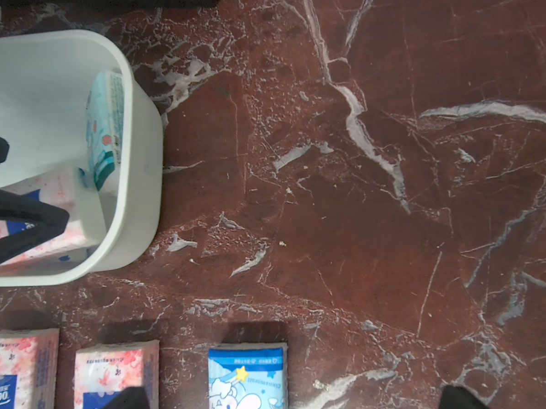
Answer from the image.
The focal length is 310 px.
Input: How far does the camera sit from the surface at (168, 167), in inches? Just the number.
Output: 10.8
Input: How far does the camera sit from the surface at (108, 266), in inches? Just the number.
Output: 9.1
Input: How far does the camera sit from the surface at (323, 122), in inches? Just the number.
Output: 10.1
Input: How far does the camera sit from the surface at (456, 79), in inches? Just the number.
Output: 9.6
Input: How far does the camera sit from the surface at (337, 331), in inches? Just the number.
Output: 8.8
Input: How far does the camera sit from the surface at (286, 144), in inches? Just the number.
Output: 10.2
